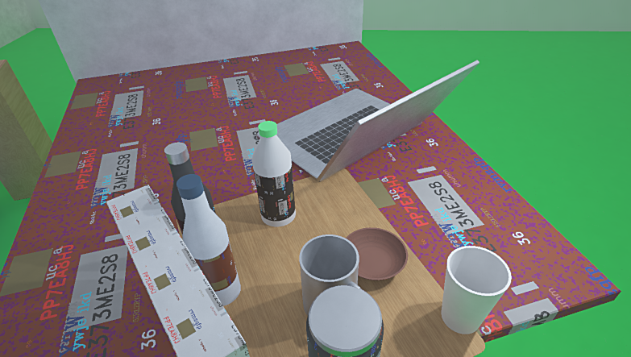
- does the camera sit more than 30 inches from the jar near column 344, row 332
(A) No
(B) Yes
- A
- What's the distance to the bowl near column 379, row 253 from the camera position?
(A) 83.3 inches
(B) 15.3 inches
(C) 47.3 inches
(D) 26.9 inches
- D
- Less than 21 inches from the camera: is that where the laptop near column 367, row 135 is?
(A) No
(B) Yes
- A
- Say how far the laptop near column 367, row 135 is from the bowl near column 379, row 253.
(A) 30.8 inches
(B) 57.6 inches
(C) 16.4 inches
(D) 8.8 inches
- D
